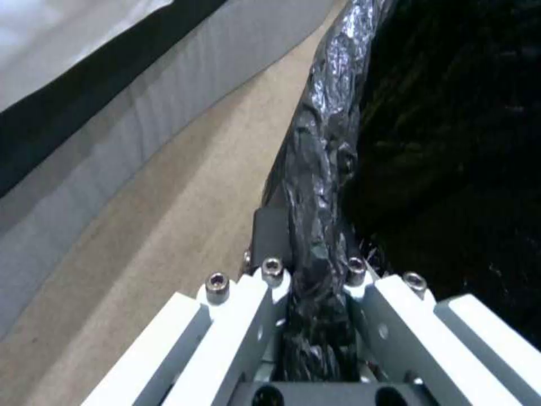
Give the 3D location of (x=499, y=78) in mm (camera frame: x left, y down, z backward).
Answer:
(-149, -60, -178)

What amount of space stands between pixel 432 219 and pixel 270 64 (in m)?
0.674

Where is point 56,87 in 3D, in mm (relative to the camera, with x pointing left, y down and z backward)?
(234, -94, -295)

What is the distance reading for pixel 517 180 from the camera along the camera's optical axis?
195mm

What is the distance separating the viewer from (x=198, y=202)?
56.6 cm

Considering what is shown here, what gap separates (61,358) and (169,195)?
267 mm

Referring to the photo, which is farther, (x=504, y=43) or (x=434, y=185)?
(x=434, y=185)

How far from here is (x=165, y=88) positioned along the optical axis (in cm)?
54.5

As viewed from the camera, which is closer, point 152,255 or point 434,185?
point 434,185

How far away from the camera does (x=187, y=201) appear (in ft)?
1.850

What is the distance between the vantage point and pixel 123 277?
0.475 metres

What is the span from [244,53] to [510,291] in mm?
653

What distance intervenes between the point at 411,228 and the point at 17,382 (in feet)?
1.765

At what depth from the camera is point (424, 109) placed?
0.205 metres

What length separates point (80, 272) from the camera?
0.468m

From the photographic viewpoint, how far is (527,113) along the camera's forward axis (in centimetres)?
17.9

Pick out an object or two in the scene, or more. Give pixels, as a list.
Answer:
- trash bin [327, 141]

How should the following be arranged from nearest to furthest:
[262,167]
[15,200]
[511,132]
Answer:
[511,132]
[15,200]
[262,167]
